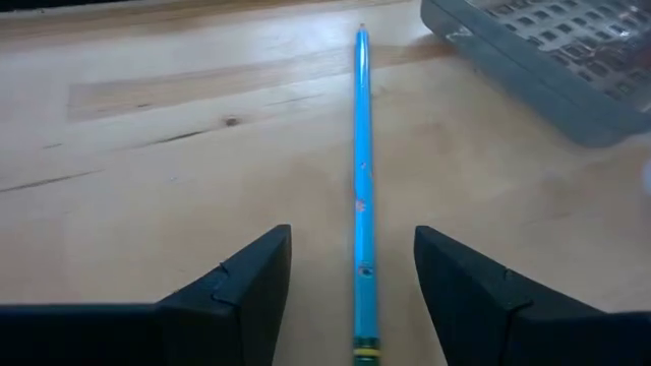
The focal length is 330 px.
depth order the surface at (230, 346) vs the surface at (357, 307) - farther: The surface at (357, 307).
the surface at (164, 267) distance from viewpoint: 10.5 cm.
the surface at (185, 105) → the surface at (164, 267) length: 7.6 cm.
